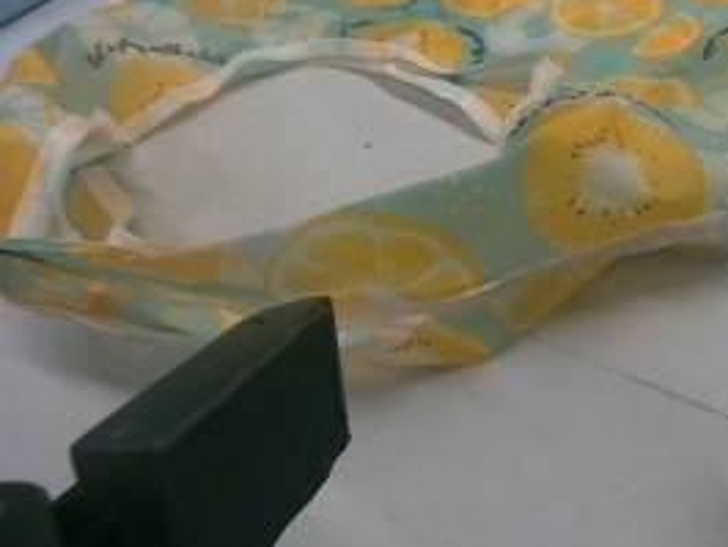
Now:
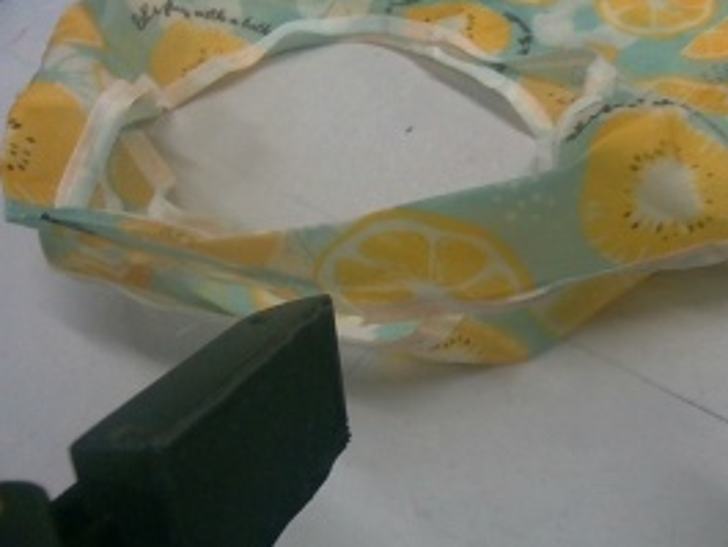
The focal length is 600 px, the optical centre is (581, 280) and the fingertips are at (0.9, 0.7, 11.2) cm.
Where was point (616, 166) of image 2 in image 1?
[556, 153]
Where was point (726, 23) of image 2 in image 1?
[674, 20]
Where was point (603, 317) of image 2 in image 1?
[564, 310]
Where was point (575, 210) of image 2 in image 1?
[518, 200]
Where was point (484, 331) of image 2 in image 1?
[445, 331]
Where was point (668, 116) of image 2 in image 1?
[609, 105]
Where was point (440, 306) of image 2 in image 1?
[395, 307]
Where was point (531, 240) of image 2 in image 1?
[477, 233]
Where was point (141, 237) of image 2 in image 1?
[91, 261]
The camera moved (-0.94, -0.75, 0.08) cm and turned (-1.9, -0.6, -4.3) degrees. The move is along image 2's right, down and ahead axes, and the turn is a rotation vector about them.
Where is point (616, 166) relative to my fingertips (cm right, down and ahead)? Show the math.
Match in image 1: (556, 153)
Lens distortion: small
With the camera's turn undone = (556, 153) rotated by (1.9, 0.6, 4.3) degrees = (573, 131)
Disparity in x = 573 - 616 = -43 px
Pixels from centre = 573 - 581 = -8 px
Depth = (focal length · move right - pixels from centre · move ahead) / disparity = (600 · (-0.94) - (-8) · 0.08) / (-43) = (-564 - (-0.64)) / (-43) = -563.36 / (-43) = 13.1 cm
Right of the camera = (x - centre x) · depth / focal length = (616 - 581) · 13.1 / 600 = 0.8 cm
Down from the camera = (y - centre y) · depth / focal length = (166 - 280) · 13.1 / 600 = -2.5 cm
Offset = (right, down, depth) - fingertips = (0.8, -2.5, 13.1) - (0.9, 0.7, 11.2) = (-0.1, -3.2, 1.9) cm
If I closed now, would that point be between the fingertips? no
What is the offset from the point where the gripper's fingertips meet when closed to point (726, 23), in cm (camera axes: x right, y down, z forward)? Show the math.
Match in image 1: (674, 20)
Lens distortion: small
With the camera's turn undone = (674, 20) rotated by (1.9, 0.6, 4.3) degrees = (702, 4)
Disparity in x = 702 - 726 = -24 px
Pixels from centre = 702 - 581 = 121 px
Depth = (focal length · move right - pixels from centre · move ahead) / disparity = (600 · (-0.94) - 121 · 0.08) / (-24) = (-564 - 9.68) / (-24) = -573.68 / (-24) = 23.9 cm
Right of the camera = (x - centre x) · depth / focal length = (726 - 581) · 23.9 / 600 = 5.8 cm
Down from the camera = (y - centre y) · depth / focal length = (23 - 280) · 23.9 / 600 = -10.2 cm
Offset = (right, down, depth) - fingertips = (5.8, -10.2, 23.9) - (0.9, 0.7, 11.2) = (4.9, -10.9, 12.7) cm
If I closed now, would that point be between the fingertips? no
